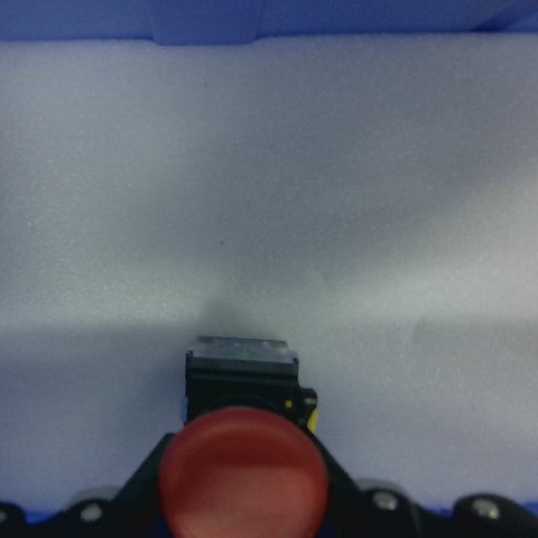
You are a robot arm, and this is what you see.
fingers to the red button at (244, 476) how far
Close to 4 cm.
